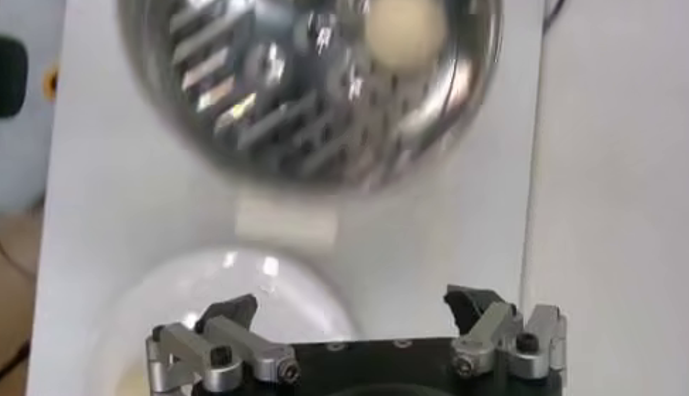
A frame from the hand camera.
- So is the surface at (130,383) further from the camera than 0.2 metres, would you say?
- yes
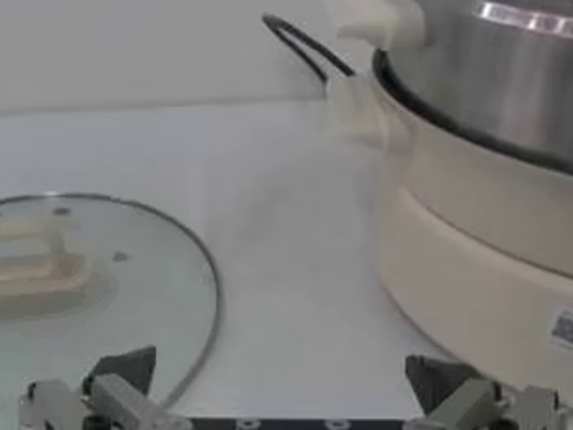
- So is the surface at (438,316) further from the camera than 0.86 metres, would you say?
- no
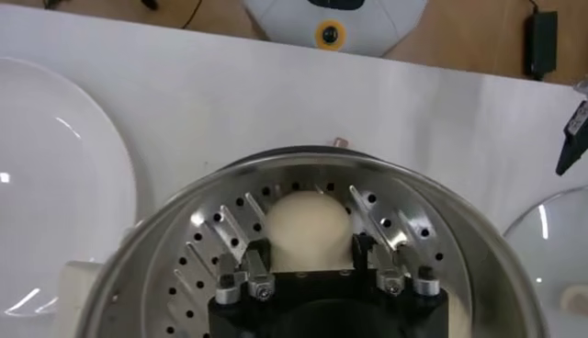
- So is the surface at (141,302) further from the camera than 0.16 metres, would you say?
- yes
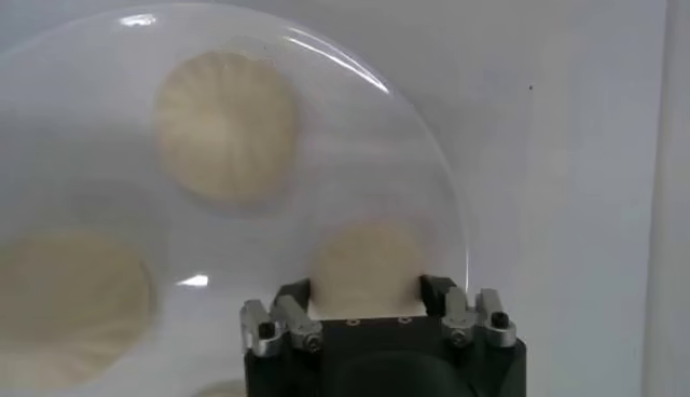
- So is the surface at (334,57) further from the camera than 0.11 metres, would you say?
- yes
